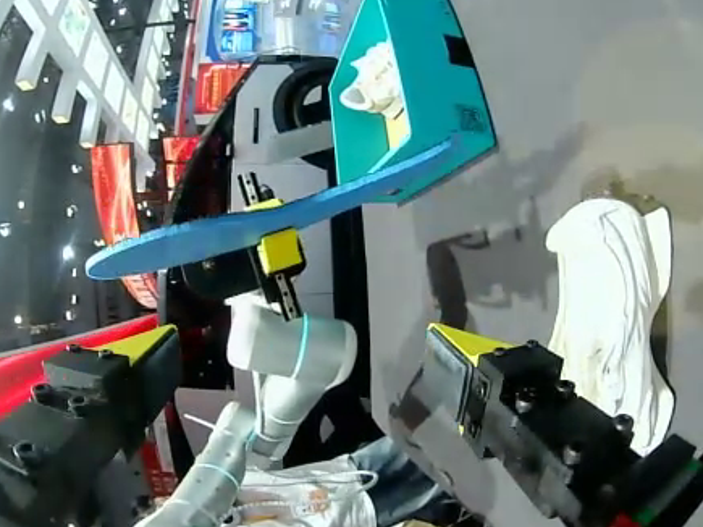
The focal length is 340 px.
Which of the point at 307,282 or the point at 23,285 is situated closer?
the point at 307,282

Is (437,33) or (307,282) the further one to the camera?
(307,282)

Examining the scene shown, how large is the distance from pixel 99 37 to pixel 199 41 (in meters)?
2.455

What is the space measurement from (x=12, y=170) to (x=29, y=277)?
189.5 centimetres

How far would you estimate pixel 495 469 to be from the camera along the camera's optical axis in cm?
43.9

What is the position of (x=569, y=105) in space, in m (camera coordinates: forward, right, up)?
(0.295, 0.250, 0.157)

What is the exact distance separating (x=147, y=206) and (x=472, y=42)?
6.991 m

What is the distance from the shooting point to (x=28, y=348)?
12.127 feet

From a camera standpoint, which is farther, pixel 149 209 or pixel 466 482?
pixel 149 209

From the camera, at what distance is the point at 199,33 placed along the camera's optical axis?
235.77 inches

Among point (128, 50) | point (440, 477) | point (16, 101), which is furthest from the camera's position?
point (128, 50)

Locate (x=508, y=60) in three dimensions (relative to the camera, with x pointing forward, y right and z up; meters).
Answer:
(0.368, 0.223, 0.257)

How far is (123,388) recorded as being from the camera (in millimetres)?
68

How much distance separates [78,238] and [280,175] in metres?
5.511

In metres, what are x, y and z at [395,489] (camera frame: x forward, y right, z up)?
(1.144, 0.205, -0.899)

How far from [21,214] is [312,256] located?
5336mm

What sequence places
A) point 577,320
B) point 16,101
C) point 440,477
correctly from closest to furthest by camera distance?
point 577,320
point 440,477
point 16,101

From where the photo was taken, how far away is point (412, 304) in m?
0.749

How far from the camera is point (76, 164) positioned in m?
5.052

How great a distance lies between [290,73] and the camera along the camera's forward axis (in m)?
2.703

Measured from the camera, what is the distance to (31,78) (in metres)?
3.290

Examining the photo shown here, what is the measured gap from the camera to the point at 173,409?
2348 millimetres

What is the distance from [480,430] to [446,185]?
1.788 feet
